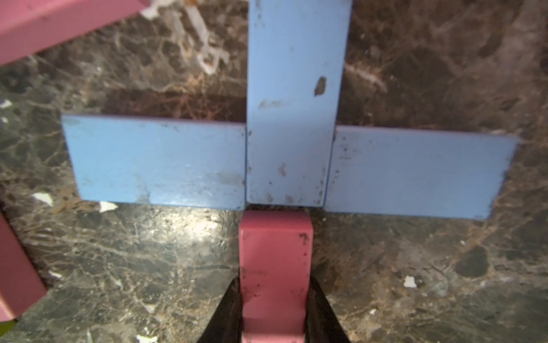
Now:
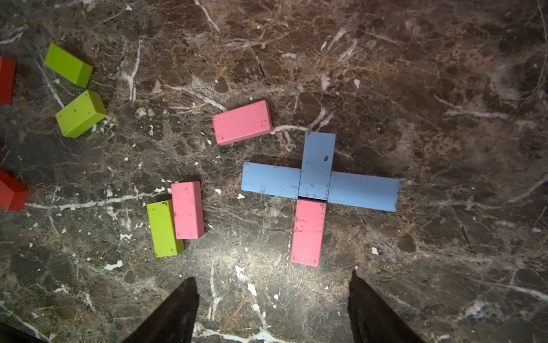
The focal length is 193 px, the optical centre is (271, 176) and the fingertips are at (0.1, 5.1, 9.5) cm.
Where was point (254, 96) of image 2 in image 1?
out of view
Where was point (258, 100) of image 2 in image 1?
out of view
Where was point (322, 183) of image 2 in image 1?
[310, 163]
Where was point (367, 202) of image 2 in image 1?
[419, 206]
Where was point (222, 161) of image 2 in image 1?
[23, 118]
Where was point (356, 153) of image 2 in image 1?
[396, 68]
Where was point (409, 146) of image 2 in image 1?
[534, 41]
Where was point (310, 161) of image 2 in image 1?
[272, 99]
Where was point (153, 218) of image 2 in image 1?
out of view
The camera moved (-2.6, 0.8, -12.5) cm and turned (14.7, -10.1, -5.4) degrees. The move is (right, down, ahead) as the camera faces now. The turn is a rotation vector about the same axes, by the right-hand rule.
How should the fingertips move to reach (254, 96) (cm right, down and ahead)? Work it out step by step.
Match in image 1: out of view, so can't triangulate
Depth ≈ 21.1 cm
Right of the camera ≈ -1.8 cm
Down from the camera ≈ -8.2 cm
From the fingertips = (right, down, depth) - fingertips = (-1.8, -8.2, 21.1) - (0.1, 5.1, 9.5) = (-1.9, -13.3, 11.6) cm
Between the fingers? no
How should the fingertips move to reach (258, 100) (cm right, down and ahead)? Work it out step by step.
Match in image 1: out of view, so can't triangulate
Depth ≈ 21.1 cm
Right of the camera ≈ -1.4 cm
Down from the camera ≈ -7.7 cm
From the fingertips = (right, down, depth) - fingertips = (-1.4, -7.7, 21.1) - (0.1, 5.1, 9.5) = (-1.5, -12.8, 11.6) cm
Between the fingers? no
